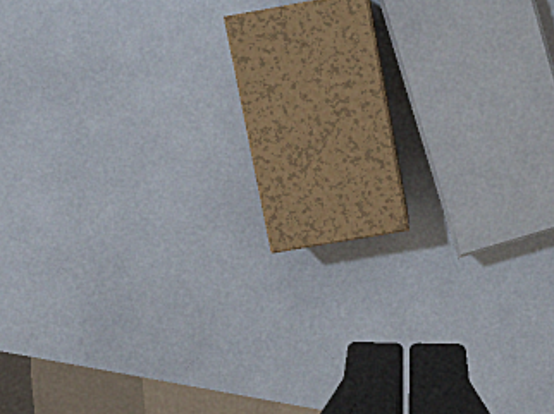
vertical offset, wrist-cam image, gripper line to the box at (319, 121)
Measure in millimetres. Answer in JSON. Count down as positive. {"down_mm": -8}
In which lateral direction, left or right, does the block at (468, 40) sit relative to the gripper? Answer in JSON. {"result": "right"}
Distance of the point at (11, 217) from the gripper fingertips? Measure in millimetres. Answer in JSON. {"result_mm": 176}
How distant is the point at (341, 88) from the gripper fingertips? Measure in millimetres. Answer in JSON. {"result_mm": 104}
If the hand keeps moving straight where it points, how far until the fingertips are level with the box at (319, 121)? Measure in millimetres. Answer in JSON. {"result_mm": 99}
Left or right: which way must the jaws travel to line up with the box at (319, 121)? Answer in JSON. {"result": "left"}
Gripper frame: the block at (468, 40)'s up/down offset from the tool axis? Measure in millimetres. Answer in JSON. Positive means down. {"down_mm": -28}
